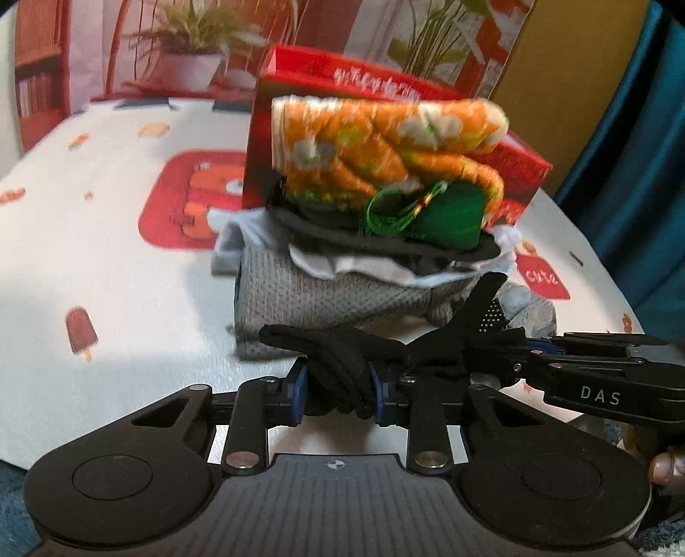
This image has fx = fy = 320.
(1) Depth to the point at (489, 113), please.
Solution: 170 mm.
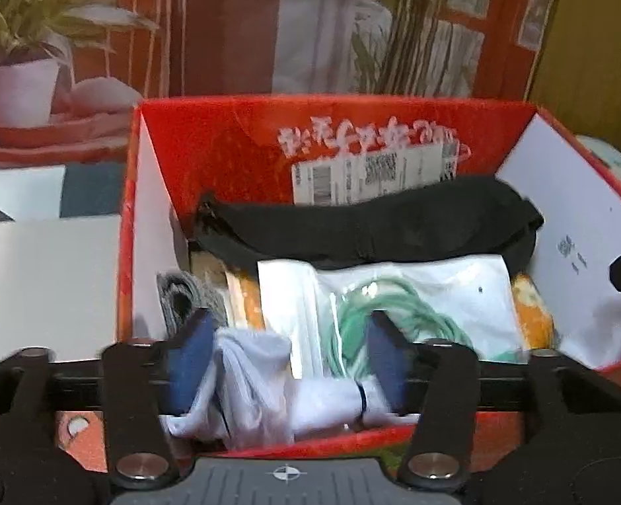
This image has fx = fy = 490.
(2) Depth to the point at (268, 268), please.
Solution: 264 mm.
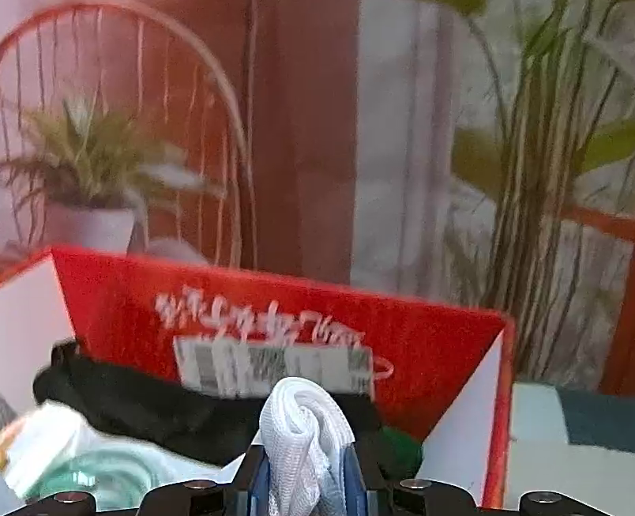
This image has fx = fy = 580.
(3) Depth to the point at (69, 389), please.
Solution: 343 mm.
